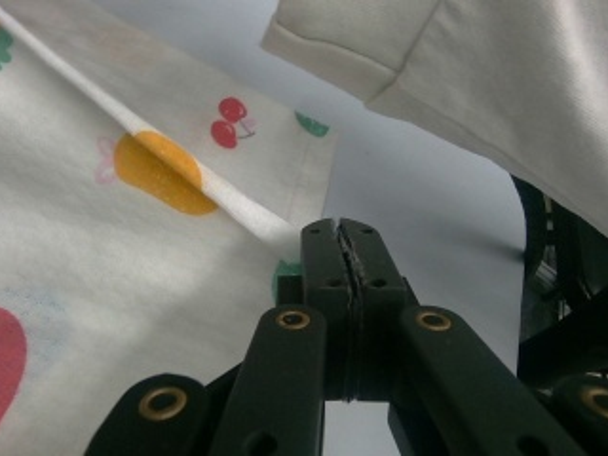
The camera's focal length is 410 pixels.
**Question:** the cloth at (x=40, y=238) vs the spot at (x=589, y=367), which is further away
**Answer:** The spot at (x=589, y=367).

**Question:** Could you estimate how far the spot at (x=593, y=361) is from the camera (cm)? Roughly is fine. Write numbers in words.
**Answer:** Thirty-eight centimetres.

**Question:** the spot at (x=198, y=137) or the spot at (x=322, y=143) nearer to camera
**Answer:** The spot at (x=198, y=137).

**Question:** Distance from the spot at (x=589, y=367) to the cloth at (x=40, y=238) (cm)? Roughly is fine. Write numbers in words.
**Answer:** Forty-five centimetres.

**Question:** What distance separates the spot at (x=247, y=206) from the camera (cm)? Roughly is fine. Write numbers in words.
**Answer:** Eighteen centimetres.

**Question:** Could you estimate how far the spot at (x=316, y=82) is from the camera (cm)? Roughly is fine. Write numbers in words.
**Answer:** Twenty-four centimetres.

